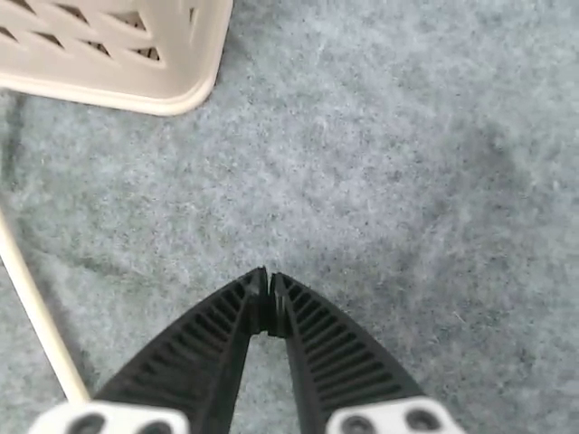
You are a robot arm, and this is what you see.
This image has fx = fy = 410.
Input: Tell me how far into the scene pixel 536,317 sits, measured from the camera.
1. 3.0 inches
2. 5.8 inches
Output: 2
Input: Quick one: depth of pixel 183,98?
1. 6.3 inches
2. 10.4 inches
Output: 1
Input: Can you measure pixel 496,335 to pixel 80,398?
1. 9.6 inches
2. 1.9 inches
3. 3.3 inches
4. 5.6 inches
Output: 4
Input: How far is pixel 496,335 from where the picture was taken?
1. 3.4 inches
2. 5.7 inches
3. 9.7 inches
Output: 2
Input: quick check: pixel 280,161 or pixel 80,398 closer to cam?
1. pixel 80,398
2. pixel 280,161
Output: 1
